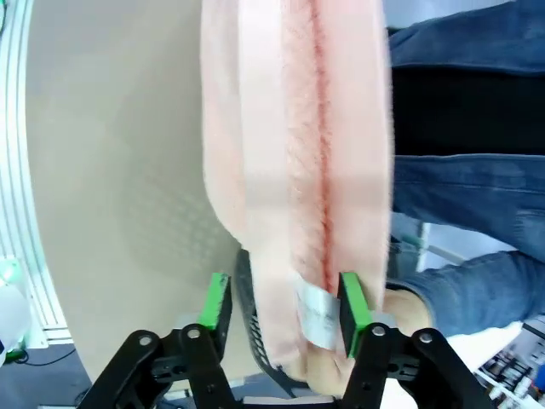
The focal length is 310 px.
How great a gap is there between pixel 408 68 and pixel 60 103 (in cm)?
55.8

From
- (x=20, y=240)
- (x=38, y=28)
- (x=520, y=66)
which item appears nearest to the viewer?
(x=520, y=66)

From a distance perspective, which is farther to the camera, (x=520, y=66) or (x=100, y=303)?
(x=100, y=303)

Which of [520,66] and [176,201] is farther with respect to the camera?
[176,201]

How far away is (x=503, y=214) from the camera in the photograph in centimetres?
33.4

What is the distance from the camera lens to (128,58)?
0.41 metres

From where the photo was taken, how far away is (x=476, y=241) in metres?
1.90

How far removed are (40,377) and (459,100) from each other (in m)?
2.23

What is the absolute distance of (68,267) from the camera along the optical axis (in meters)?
0.45

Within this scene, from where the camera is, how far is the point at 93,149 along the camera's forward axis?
16.89 inches

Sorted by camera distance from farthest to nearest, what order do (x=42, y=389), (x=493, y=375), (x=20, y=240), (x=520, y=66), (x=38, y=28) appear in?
(x=493, y=375) → (x=42, y=389) → (x=20, y=240) → (x=38, y=28) → (x=520, y=66)

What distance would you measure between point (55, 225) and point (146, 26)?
36.1 cm

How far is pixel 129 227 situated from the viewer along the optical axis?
1.561 ft

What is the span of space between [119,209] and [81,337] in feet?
0.90

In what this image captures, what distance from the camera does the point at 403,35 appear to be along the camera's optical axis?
428 mm

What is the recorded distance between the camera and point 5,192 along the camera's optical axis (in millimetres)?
490

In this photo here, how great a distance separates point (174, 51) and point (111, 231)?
31.3 centimetres

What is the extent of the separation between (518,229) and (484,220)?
60 mm

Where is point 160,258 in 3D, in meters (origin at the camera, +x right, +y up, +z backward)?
(-0.194, -0.084, -0.504)

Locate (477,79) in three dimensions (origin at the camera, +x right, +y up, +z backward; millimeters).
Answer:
(271, 172, -321)

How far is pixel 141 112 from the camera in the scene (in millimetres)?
443

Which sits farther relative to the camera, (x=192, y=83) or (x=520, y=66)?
(x=192, y=83)

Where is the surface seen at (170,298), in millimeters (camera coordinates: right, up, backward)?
(-186, -162, -525)
